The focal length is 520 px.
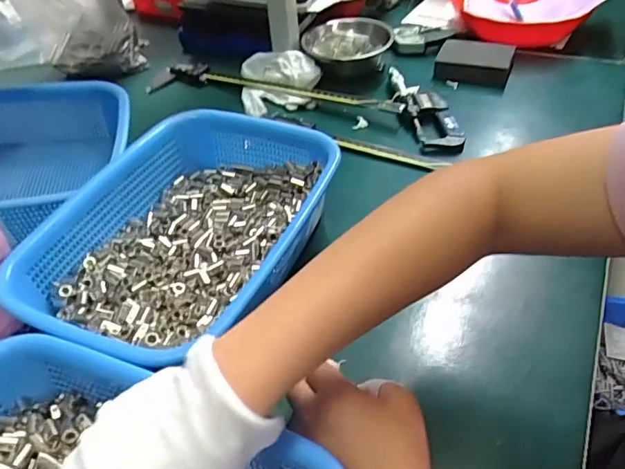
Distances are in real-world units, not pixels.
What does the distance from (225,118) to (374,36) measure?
0.359m

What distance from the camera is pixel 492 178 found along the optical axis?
1.015 feet

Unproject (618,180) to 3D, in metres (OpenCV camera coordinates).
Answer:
(0.171, -0.030, 0.292)

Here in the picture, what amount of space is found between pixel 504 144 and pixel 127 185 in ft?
1.458

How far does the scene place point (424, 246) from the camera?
300mm

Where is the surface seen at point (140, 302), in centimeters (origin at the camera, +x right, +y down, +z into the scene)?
(-14.0, 5.6, 42.7)

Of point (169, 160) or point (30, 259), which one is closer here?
point (30, 259)

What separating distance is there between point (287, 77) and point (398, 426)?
1.784ft

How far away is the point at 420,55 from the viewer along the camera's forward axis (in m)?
0.818

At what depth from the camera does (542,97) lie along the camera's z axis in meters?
0.697

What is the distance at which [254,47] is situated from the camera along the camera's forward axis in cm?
89.6

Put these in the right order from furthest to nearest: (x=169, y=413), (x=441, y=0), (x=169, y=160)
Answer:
(x=441, y=0) → (x=169, y=160) → (x=169, y=413)

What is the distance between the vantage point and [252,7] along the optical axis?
802 millimetres

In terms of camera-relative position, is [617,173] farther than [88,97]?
No

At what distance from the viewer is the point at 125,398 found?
0.950 feet

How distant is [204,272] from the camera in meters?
0.450

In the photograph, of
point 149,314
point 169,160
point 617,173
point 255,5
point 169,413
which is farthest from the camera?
point 255,5

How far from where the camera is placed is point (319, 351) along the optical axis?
271 millimetres

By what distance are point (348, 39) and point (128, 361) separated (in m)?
0.617

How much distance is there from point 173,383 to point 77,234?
0.272 metres

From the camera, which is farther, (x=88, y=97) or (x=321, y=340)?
(x=88, y=97)

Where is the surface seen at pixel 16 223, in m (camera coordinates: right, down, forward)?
(-0.270, -0.010, 0.477)
